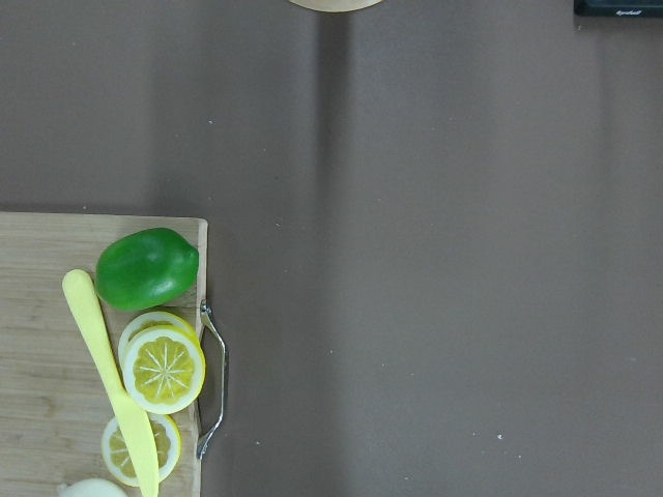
What's the distance to pixel column 284, row 366 from the camera position?
=> 14.0 inches
Find the depth of pixel column 641, row 447.
=> 13.3 inches
What is the distance between the camera and pixel column 140, row 315?
=> 13.6 inches
What's the distance from my viewpoint to pixel column 624, row 139?
=> 13.2 inches
